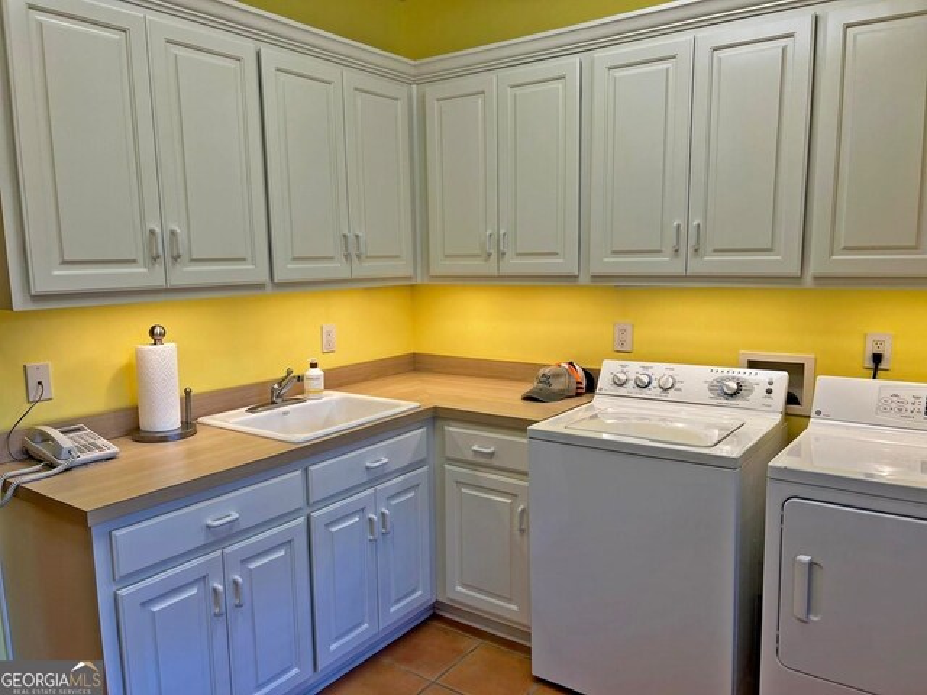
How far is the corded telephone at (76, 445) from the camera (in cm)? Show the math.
Edges: (22, 447), (117, 447)
Actual span parallel to the image plane ≈ 26.7 cm
Span in pixels = 117 - 22 = 95 px
Focal length ≈ 680 px
Depth = focal length · actual span / span in pixels = 680 · 26.7 / 95 = 191.1 cm
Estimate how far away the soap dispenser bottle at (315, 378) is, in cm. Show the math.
Edges: (313, 358), (313, 397)
Actual span parallel to the image plane ≈ 15.7 cm
Span in pixels = 397 - 358 = 39 px
Depth = focal length · actual span / span in pixels = 680 · 15.7 / 39 = 273.7 cm
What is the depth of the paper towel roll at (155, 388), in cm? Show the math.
Edges: (156, 344), (160, 432)
Actual span parallel to the image plane ≈ 27.5 cm
Span in pixels = √((160 - 156)² + (432 - 344)²) = 88 px
Depth = focal length · actual span / span in pixels = 680 · 27.5 / 88 = 212.5 cm
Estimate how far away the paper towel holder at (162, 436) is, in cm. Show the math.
Edges: (134, 441), (192, 390)
Actual span parallel to the image plane ≈ 24.6 cm
Span in pixels = √((192 - 134)² + (441 - 390)²) = 77 px
Depth = focal length · actual span / span in pixels = 680 · 24.6 / 77 = 217.2 cm
